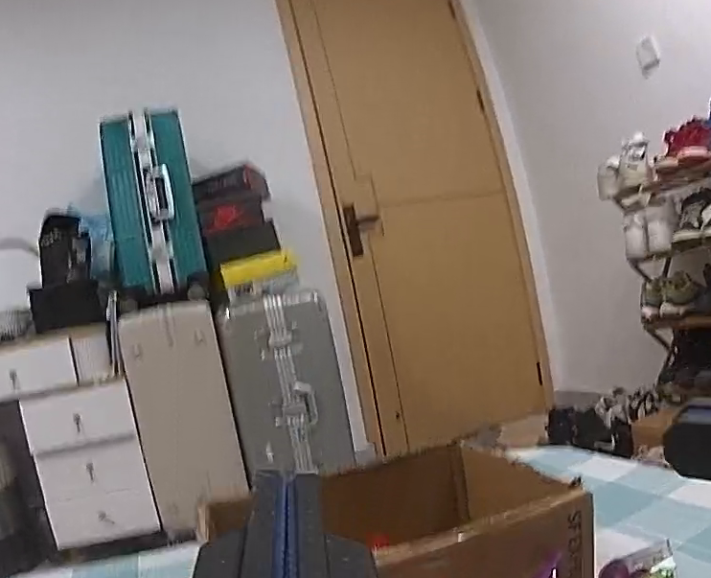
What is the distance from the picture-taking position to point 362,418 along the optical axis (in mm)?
3482

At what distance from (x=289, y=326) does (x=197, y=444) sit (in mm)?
704

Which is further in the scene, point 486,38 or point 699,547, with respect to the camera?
point 486,38

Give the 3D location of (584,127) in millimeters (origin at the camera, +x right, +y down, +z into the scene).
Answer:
(1457, -1031, 3458)

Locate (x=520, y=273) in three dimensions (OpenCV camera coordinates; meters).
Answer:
(1.147, -0.119, 3.990)

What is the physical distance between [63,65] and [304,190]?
1664 mm

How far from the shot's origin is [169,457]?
2.493 m

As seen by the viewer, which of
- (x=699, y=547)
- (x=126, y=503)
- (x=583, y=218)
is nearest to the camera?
(x=699, y=547)

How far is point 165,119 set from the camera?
9.318 ft

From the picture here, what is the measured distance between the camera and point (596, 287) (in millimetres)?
3607

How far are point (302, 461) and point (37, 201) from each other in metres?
2.031

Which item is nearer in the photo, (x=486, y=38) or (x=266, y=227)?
(x=266, y=227)

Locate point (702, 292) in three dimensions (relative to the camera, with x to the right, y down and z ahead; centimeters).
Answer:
(177.9, -2.0, 264.3)

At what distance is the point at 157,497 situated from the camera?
2.450 m

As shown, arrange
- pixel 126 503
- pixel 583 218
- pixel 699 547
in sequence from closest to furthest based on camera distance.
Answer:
pixel 699 547
pixel 126 503
pixel 583 218

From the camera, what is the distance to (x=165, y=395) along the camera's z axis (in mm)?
2524

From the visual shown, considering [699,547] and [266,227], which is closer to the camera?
[699,547]

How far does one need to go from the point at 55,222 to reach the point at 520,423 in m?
3.125

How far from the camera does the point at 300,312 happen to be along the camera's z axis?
2817 mm

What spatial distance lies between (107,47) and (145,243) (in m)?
1.427

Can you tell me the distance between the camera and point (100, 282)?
8.735 feet

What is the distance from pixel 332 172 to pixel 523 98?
59.30 inches

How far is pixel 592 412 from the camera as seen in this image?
317.1 centimetres
